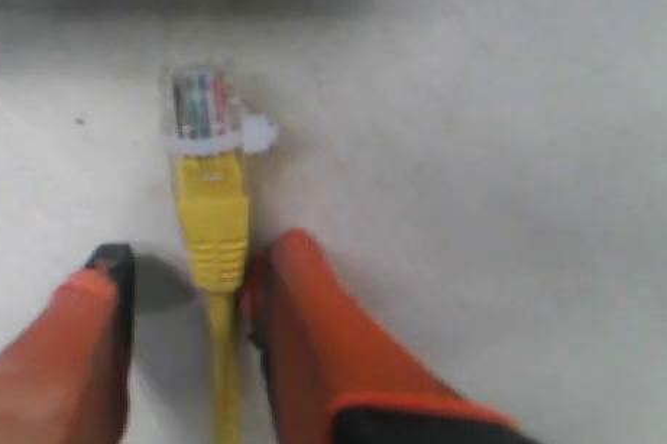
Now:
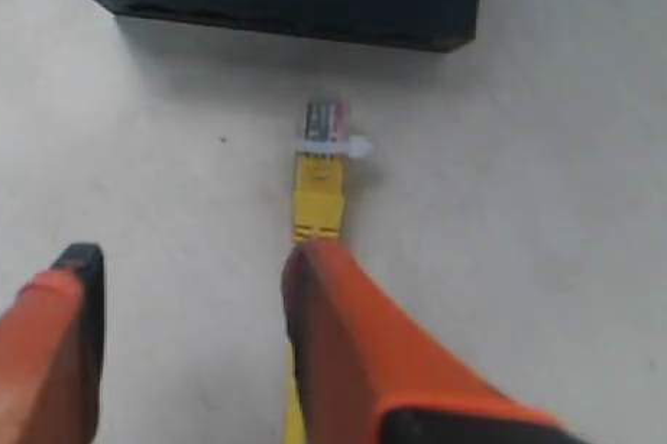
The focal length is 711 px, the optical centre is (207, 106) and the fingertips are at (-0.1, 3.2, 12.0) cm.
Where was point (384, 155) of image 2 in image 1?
[302, 117]
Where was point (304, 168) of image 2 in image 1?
[186, 172]
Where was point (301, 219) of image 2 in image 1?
[194, 233]
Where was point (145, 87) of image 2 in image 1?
out of view
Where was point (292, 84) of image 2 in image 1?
[159, 32]
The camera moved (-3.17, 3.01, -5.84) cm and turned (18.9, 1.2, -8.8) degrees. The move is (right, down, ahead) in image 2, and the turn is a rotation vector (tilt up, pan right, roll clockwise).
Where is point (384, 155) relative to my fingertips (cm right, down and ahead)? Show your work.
In image 1: (302, 117)
Lens distortion: small
Corrected for the turn = (302, 117) rotated by (-18.9, -1.2, 8.8) degrees = (271, 375)
Disparity in y = 375 - 155 = 220 px
Pixels from centre = 375 - 106 = 269 px
Depth = (focal length * move down - pixels from centre * move ahead) / disparity = (711 * 3.01 - 269 * (-5.84)) / 220 = (2140.11 - (-1570.96)) / 220 = 3711.07 / 220 = 16.9 cm
Right of the camera = (x - centre x) * depth / focal length = (384 - 207) * 16.9 / 711 = 4.2 cm
Down from the camera = (y - centre y) * depth / focal length = (155 - 106) * 16.9 / 711 = 1.2 cm
Offset = (right, down, depth) - fingertips = (4.2, 1.2, 16.9) - (-0.1, 3.2, 12.0) = (4.3, -2.0, 4.9) cm
Between the fingers? no
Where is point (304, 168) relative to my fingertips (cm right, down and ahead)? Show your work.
In image 1: (186, 172)
Lens distortion: small
Corrected for the turn = (186, 172) rotated by (-18.9, -1.2, 8.8) degrees = (138, 419)
Disparity in y = 419 - 168 = 251 px
Pixels from centre = 419 - 106 = 313 px
Depth = (focal length * move down - pixels from centre * move ahead) / disparity = (711 * 3.01 - 313 * (-5.84)) / 251 = (2140.11 - (-1827.92)) / 251 = 3968.03 / 251 = 15.8 cm
Right of the camera = (x - centre x) * depth / focal length = (304 - 207) * 15.8 / 711 = 2.2 cm
Down from the camera = (y - centre y) * depth / focal length = (168 - 106) * 15.8 / 711 = 1.4 cm
Offset = (right, down, depth) - fingertips = (2.2, 1.4, 15.8) - (-0.1, 3.2, 12.0) = (2.3, -1.8, 3.8) cm
Between the fingers? no
